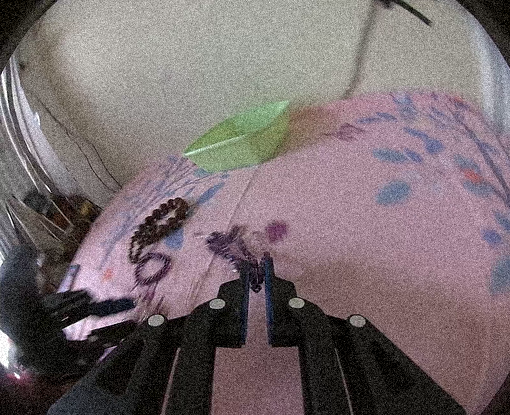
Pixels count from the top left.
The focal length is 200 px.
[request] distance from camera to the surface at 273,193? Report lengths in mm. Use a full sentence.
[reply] The picture puts the surface at 273,193 at a depth of 217 millimeters.
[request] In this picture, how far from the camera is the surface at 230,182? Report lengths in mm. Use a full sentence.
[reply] The surface at 230,182 appears at a camera distance of 277 millimeters.
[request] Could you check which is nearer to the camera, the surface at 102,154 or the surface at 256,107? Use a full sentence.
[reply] Of the surface at 102,154 and the surface at 256,107, nearest the camera position is the surface at 256,107.
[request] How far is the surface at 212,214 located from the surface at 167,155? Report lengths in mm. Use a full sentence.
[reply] distance from the surface at 212,214 to the surface at 167,155 is roughly 433 millimeters
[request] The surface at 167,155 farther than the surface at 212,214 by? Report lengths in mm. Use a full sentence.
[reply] From the viewpoint, the surface at 167,155 is farther than the surface at 212,214 by approximately 325 millimeters.
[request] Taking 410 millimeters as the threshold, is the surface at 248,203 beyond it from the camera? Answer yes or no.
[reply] No
